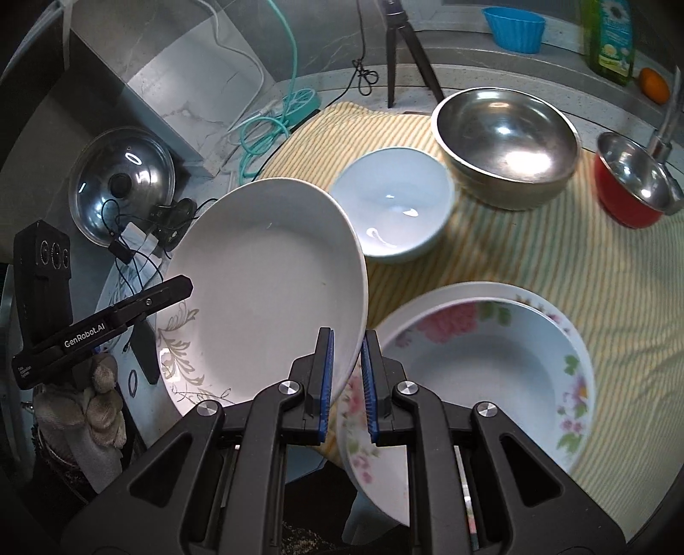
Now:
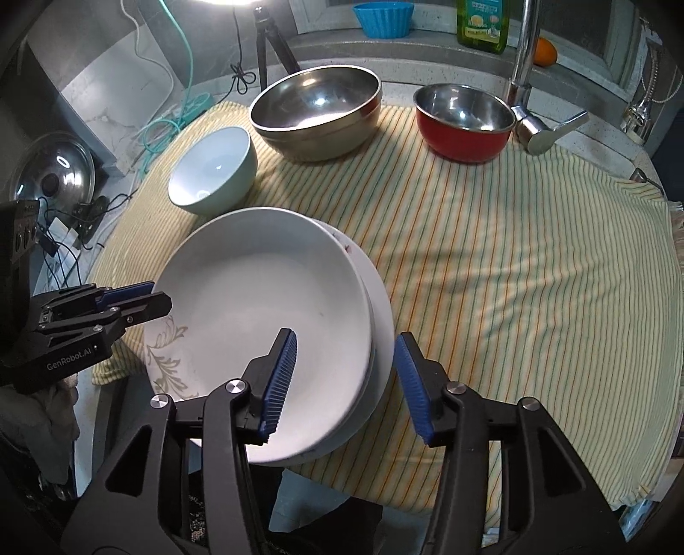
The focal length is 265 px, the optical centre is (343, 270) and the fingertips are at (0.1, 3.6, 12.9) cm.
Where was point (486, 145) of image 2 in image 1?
[653, 216]
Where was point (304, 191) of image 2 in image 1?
[500, 245]
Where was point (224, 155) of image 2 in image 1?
[395, 182]
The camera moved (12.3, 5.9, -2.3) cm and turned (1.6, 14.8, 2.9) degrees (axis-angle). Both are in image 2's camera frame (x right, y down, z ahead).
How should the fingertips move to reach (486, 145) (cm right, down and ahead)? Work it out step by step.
Same point in image 1: (653, 216)
Lens distortion: too large to triangulate
Depth by eye ~ 20.1 cm
Right of the camera ~ 13.3 cm
Down from the camera ~ -11.7 cm
Offset = (right, down, depth) - fingertips = (13.3, -11.7, 20.1) - (0.1, 3.6, 12.9) = (13.2, -15.3, 7.2) cm
Is that point where the fingertips would close? no
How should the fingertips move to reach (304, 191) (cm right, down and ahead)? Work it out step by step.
Same point in image 1: (500, 245)
Lens distortion: too large to triangulate
Depth by eye ~ 26.0 cm
Right of the camera ~ -4.0 cm
Down from the camera ~ -8.2 cm
Offset = (right, down, depth) - fingertips = (-4.0, -8.2, 26.0) - (0.1, 3.6, 12.9) = (-4.1, -11.8, 13.1) cm
Is that point where the fingertips would close? no
